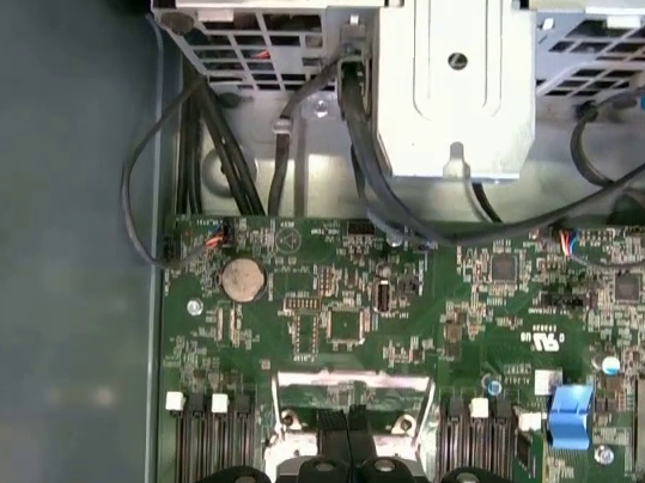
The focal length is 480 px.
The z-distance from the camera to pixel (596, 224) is 22.8 cm.
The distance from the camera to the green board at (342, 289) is 22.7 cm.
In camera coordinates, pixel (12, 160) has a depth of 12.5 cm.
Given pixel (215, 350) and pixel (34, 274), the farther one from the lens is pixel (215, 350).
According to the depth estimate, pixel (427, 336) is 22.5 cm from the camera.
